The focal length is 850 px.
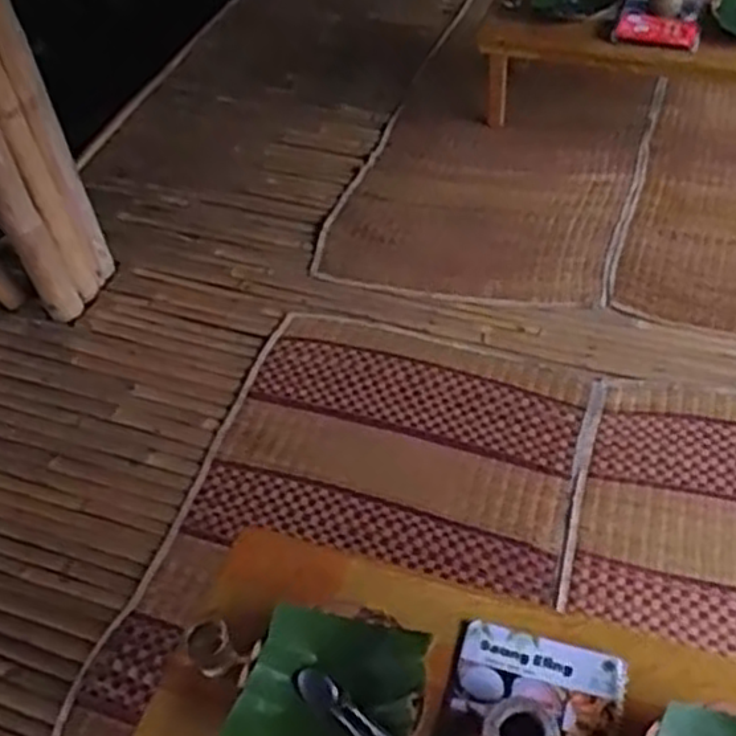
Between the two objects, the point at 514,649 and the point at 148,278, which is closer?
the point at 514,649

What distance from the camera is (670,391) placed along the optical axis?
1.802 metres

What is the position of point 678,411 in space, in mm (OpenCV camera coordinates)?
(655, 91, 1774)

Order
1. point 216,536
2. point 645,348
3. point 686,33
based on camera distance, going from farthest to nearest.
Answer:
point 686,33 → point 645,348 → point 216,536

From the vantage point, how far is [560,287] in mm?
2039

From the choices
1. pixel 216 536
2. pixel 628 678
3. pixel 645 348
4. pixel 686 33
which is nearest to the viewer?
pixel 628 678

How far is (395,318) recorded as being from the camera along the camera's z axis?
2.043 metres

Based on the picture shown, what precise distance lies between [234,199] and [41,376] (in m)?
1.002

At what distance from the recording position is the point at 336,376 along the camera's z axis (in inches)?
76.10

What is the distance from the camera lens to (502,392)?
187.4cm

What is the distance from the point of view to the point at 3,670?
5.111 ft

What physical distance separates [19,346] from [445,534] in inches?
44.47

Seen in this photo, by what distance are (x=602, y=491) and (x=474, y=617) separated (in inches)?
22.14

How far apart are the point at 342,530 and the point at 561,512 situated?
0.428 metres

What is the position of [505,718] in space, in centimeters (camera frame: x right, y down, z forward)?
(16.7, 42.4, 104.0)

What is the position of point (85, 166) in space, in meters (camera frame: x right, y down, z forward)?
(-0.806, -0.578, 2.459)

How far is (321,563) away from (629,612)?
1.945 ft

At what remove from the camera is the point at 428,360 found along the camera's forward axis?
76.85 inches

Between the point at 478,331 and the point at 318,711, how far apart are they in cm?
108.4

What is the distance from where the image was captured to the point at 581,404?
1826 millimetres

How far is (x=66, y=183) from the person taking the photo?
86.11 inches

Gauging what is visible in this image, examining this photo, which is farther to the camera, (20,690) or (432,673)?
(20,690)

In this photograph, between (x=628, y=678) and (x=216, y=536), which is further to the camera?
(x=216, y=536)
